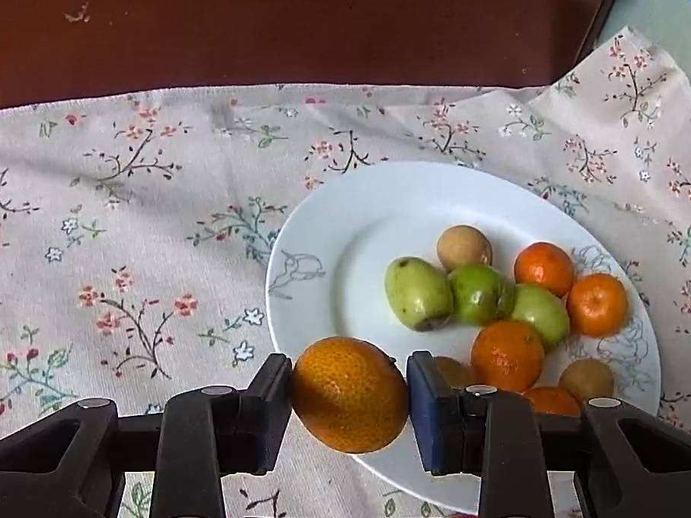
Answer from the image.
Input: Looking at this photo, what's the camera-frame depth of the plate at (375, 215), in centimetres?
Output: 29.4cm
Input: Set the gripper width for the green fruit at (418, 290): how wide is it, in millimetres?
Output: 28mm
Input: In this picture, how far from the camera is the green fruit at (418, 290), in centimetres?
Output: 24.1cm
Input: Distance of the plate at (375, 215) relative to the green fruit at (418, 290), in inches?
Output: 2.6in
